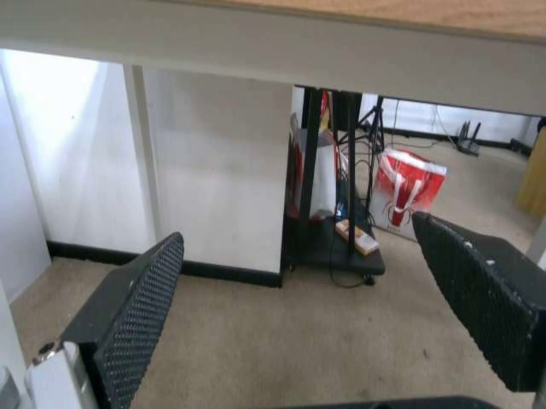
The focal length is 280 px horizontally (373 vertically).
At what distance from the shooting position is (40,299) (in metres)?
0.91

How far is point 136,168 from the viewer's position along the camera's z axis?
909 mm

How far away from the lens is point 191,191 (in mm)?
923

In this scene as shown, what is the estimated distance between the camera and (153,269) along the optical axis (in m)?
0.09

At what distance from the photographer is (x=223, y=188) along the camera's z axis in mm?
913

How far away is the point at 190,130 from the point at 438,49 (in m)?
0.77

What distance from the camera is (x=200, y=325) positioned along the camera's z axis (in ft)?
2.89

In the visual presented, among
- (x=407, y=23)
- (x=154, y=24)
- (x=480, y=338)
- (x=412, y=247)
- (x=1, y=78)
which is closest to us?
(x=480, y=338)

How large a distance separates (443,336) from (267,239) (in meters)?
0.65

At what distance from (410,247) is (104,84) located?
4.332ft

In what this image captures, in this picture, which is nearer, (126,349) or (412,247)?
(126,349)

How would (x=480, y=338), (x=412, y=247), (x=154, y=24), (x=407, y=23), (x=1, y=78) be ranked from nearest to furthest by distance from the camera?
(x=480, y=338) < (x=407, y=23) < (x=154, y=24) < (x=1, y=78) < (x=412, y=247)

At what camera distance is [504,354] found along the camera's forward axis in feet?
0.23

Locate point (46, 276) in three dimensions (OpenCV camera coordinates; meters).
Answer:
(-0.809, 0.174, 0.975)

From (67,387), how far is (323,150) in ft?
3.51

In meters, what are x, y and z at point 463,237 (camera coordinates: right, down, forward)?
(0.063, 0.006, 0.091)

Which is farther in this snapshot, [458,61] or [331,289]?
[331,289]

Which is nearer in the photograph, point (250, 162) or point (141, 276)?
point (141, 276)

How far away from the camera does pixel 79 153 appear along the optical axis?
899 mm

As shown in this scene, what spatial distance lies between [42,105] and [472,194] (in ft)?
7.53

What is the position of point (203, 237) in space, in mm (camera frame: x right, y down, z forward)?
(-249, 72, 986)

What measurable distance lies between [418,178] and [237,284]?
883mm

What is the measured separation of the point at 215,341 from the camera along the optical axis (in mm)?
845
